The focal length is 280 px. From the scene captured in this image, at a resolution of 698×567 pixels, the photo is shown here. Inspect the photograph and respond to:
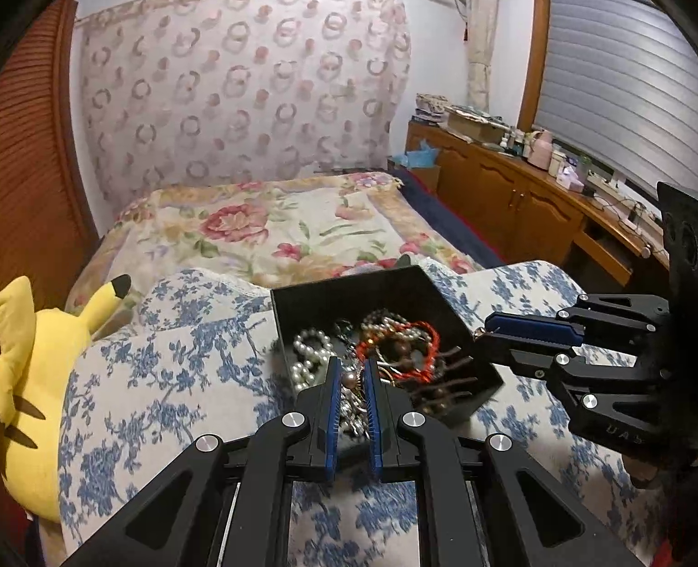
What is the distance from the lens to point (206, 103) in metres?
1.36

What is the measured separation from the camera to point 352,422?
0.16 m

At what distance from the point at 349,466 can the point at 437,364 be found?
0.306 feet

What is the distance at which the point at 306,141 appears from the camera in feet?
5.92

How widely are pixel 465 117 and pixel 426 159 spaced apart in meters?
0.42

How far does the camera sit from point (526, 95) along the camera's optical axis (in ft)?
4.23

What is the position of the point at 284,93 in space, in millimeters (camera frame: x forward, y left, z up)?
(1524, 428, 1269)

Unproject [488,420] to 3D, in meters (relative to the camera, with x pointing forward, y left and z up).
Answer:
(0.190, -0.115, -0.111)

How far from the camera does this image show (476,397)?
5.83 inches

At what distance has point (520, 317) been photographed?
13.9 cm

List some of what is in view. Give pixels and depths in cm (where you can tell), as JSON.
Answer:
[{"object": "flowered bedspread", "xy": [271, 231], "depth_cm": 90.7}, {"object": "pearl", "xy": [348, 378]}, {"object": "wooden cabinet", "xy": [513, 200], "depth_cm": 127.8}, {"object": "black open box", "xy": [335, 300], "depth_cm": 23.1}, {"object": "yellow plush toy", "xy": [38, 373]}, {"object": "red cord bracelet", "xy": [399, 345]}]

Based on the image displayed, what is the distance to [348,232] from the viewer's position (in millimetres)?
935

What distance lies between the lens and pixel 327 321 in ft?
0.79

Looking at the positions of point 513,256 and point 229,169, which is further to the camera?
point 229,169

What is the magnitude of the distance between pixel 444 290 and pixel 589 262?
51.34 inches

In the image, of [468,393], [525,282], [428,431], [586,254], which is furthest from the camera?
[586,254]

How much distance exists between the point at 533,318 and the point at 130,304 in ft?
2.55

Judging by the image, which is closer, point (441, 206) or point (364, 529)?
point (364, 529)
